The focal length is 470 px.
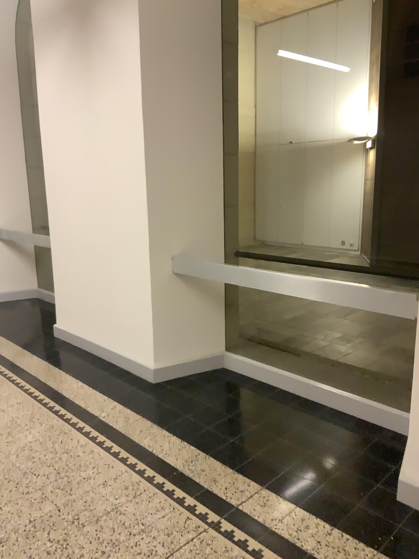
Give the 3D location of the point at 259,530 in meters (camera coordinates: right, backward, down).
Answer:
(0.22, -2.03, 1.12)

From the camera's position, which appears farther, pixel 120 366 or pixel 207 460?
pixel 120 366

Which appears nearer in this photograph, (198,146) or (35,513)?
(35,513)

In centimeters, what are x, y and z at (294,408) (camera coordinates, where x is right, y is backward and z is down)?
(57, -309, 89)

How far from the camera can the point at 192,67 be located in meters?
3.32

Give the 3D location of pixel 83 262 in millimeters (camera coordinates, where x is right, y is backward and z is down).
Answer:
(-1117, -4145, -100)

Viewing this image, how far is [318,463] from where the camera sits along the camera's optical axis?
2496mm

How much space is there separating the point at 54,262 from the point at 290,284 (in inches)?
102

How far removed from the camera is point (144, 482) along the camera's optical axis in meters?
2.37

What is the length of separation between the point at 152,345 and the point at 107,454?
1035mm

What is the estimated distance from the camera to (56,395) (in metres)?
3.35

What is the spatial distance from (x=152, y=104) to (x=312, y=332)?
8.64 feet

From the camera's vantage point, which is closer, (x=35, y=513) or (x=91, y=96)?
(x=35, y=513)

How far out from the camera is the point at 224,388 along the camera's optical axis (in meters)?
3.41

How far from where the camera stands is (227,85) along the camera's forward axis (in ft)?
11.3

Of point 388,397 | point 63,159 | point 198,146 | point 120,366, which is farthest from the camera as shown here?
point 63,159

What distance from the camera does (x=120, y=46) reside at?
3285 mm

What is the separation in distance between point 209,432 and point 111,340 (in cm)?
147

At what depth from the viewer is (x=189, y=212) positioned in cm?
351

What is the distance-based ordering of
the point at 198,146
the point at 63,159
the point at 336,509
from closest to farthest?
the point at 336,509 < the point at 198,146 < the point at 63,159

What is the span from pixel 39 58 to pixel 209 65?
1.78m

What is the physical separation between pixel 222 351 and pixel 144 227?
1.25 metres

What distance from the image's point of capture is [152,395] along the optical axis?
3.31m
